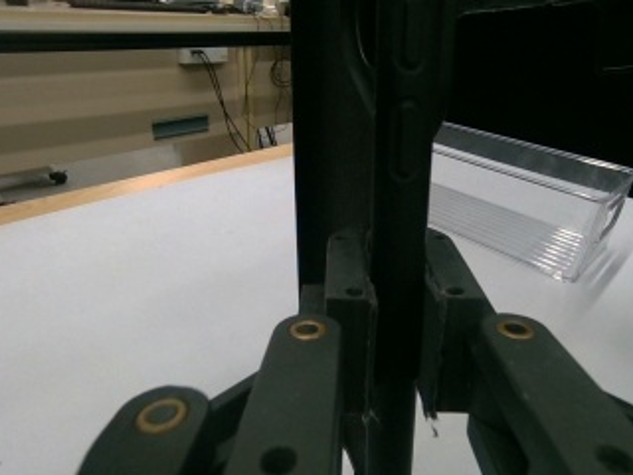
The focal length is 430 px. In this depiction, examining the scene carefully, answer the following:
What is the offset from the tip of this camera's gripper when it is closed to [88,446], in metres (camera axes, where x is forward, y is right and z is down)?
(0.090, -0.121, 0.088)

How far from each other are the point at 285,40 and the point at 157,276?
4.022ft

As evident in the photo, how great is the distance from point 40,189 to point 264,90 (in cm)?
106.9

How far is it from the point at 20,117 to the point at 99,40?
42.4cm

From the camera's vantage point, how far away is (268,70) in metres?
1.711

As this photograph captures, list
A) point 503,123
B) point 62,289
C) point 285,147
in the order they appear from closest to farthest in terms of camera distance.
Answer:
point 62,289
point 285,147
point 503,123

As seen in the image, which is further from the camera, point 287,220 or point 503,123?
point 503,123

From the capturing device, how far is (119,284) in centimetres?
31.5

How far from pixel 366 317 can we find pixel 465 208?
1.085ft

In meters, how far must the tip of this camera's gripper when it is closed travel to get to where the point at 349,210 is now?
0.022

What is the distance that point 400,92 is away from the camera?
7.3 centimetres

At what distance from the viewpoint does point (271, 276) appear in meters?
0.327

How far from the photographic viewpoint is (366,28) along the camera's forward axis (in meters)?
0.092

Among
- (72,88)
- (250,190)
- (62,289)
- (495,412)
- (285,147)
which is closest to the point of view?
(495,412)

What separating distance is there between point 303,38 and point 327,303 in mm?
65

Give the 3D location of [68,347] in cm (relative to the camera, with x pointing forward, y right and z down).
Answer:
(25.8, -14.4, 6.4)

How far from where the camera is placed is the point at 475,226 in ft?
1.244

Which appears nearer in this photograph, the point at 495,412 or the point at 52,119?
the point at 495,412

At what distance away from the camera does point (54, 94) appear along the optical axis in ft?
4.216

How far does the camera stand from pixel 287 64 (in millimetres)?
1759

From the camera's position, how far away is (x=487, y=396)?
70mm

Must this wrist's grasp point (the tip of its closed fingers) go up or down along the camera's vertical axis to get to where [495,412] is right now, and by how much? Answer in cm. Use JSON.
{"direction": "down", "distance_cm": 2.1}

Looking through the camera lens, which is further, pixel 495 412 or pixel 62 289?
pixel 62 289

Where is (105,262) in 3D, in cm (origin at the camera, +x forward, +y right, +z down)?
(33.9, -16.1, 1.9)

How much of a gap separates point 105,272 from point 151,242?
0.157ft

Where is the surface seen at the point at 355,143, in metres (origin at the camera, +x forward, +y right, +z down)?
(0.111, 0.010, -0.024)

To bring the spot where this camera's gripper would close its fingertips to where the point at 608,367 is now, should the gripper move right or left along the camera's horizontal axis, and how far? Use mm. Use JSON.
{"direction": "right", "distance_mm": 160}
